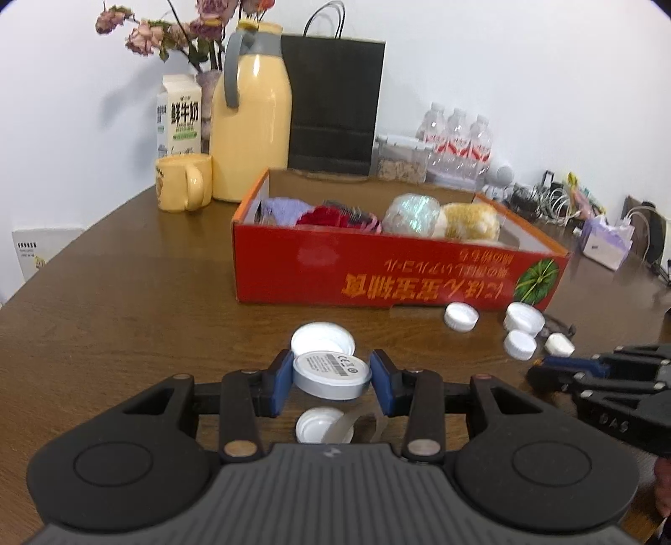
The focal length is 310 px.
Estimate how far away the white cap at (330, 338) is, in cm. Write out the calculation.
Actual size ≈ 4.2 cm
Edge pixels: (291, 340), (353, 337)
Size in pixels = √((353 − 291)² + (340 − 337)²) = 62 px
Depth = focal length × actual size ÷ size in pixels = 310 × 4.2 ÷ 62 = 21.0 cm
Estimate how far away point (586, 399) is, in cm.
14.2
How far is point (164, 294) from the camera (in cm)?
25.3
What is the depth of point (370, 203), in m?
0.452
